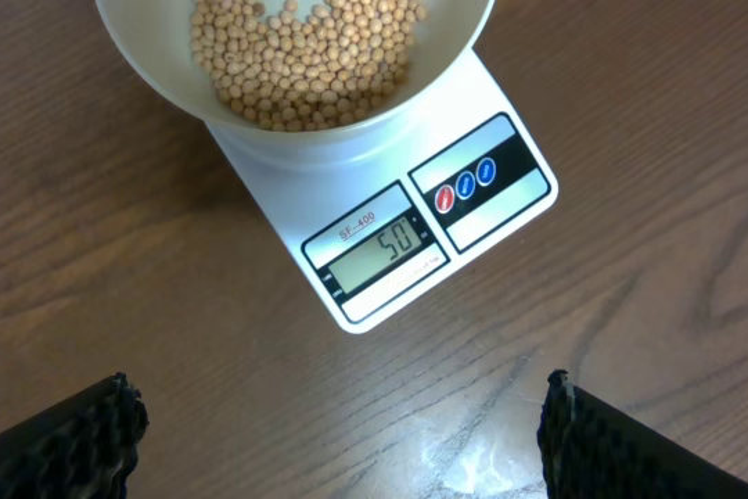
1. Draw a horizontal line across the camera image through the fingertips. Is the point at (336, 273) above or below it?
The point at (336, 273) appears above the fingertips in the camera image.
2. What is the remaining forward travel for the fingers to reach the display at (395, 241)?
The forward distance from the fingertips along the gripper's pointing direction to the display at (395, 241) is 6.3 inches.
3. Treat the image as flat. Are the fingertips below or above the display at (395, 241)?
In the image, the fingertips are below the display at (395, 241).
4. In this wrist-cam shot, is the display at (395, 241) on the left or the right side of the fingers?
The lateral correction needed for the display at (395, 241) is to the right.
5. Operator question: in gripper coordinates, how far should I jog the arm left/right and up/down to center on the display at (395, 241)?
Aligning the claw with the display at (395, 241) in gripper coordinates takes 1.1 inches to the right and 1.4 inches down.
